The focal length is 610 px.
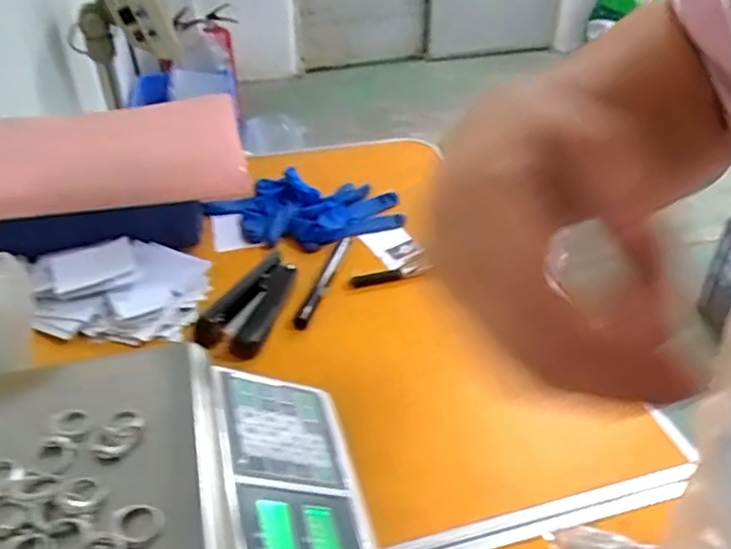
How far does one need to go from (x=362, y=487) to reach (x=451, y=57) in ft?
7.768

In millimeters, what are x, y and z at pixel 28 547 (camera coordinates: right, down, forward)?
(-163, 132, 295)

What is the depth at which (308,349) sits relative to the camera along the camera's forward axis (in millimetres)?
569

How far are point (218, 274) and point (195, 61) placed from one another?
173.6cm

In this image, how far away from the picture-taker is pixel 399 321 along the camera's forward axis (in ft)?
1.975

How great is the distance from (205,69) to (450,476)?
81.30 inches

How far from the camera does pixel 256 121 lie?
1.767 metres

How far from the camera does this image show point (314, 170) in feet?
2.974

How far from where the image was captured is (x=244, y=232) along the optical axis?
70.6 centimetres

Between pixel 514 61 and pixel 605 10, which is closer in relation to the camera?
pixel 605 10

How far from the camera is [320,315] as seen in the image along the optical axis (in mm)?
601

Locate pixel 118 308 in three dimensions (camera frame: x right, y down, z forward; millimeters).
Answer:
(-235, 32, 578)

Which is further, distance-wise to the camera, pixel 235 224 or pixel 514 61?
pixel 514 61

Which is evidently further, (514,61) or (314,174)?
(514,61)

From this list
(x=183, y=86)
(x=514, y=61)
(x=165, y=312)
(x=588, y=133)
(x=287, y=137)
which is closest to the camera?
(x=588, y=133)

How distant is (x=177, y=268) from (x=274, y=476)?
1.024 feet

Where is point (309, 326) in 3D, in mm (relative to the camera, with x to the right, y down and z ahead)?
(-55, 51, 590)

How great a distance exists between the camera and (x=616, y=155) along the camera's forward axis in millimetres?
179

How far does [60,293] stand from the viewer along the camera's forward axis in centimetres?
57.8

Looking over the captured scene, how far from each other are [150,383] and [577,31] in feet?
8.824

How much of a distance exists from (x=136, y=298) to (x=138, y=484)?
0.292 m

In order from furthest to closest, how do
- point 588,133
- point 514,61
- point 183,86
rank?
point 514,61
point 183,86
point 588,133

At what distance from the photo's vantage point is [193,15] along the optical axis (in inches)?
78.49
